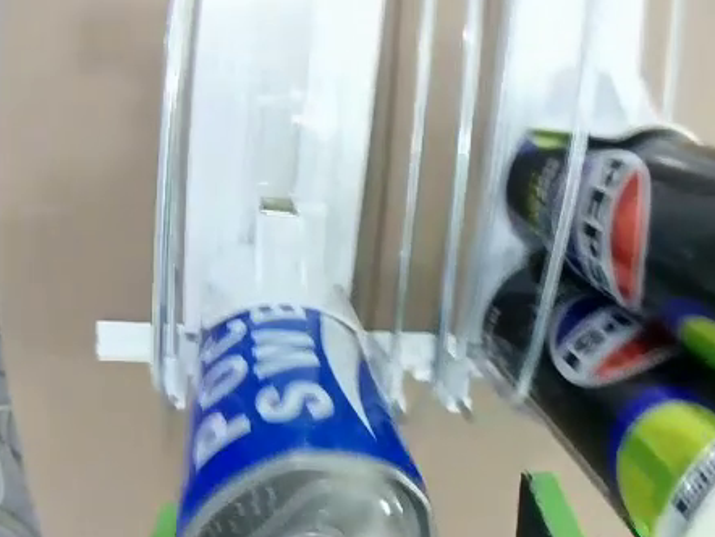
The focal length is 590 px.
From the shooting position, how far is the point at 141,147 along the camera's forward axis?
205 millimetres

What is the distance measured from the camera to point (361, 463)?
0.096m

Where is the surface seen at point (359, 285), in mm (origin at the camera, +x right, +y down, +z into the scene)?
(1, 7, 237)

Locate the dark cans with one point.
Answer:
[672, 245]

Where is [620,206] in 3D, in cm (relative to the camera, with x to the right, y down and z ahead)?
(7.3, -1.8, 15.3)

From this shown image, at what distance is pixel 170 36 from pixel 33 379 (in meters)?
0.152

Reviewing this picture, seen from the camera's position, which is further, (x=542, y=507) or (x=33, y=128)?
(x=33, y=128)

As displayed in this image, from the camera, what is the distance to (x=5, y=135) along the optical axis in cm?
19.3

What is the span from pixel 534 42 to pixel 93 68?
16.8 cm

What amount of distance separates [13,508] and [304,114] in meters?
1.425

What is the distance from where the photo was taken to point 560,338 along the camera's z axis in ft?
0.612

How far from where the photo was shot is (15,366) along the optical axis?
220 millimetres

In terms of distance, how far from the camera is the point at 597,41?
220 millimetres

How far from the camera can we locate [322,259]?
0.223 m

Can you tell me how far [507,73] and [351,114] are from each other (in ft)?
0.209

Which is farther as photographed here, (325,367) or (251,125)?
(251,125)

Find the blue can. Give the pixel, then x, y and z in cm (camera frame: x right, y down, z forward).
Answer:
(298, 471), at (-1.0, 3.4, 9.4)

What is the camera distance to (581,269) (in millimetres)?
180

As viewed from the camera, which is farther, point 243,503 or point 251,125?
point 251,125
